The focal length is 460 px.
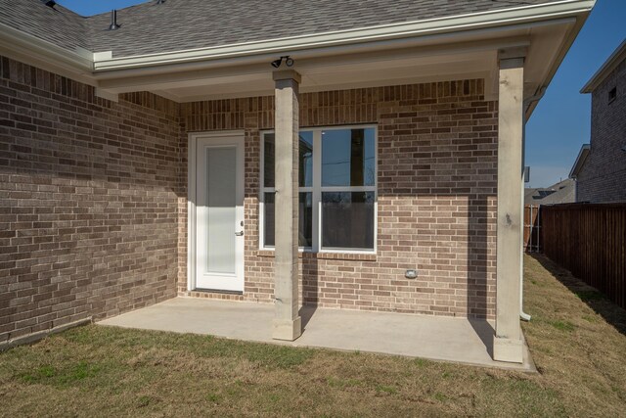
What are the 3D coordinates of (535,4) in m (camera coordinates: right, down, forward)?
(1.91, -1.75, 3.96)

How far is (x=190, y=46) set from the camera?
521cm

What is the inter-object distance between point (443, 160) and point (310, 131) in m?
1.92

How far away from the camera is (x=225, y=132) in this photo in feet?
23.2

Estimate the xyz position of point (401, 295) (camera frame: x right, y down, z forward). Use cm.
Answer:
(120, 117, 625)

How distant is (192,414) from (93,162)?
3.64 m

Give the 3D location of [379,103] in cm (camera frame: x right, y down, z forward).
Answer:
(90, -144, 631)

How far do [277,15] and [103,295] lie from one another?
4165mm

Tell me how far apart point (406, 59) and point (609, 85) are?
48.5ft

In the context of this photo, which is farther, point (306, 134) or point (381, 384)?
point (306, 134)

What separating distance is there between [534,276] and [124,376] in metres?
8.88

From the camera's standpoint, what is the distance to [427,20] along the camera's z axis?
430 cm

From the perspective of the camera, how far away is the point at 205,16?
653 cm

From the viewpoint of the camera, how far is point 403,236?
6250 millimetres

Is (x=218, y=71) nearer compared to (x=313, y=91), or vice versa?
(x=218, y=71)

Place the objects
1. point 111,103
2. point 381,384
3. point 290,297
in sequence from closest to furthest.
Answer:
point 381,384, point 290,297, point 111,103

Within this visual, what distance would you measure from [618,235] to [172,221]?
22.9ft

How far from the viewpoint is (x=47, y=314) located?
16.9ft

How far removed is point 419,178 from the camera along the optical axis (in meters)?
6.17

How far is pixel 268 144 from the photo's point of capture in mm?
6914

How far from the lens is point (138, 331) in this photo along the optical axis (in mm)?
5371

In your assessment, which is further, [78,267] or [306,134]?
[306,134]

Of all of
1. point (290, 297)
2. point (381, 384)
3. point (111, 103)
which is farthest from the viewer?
point (111, 103)
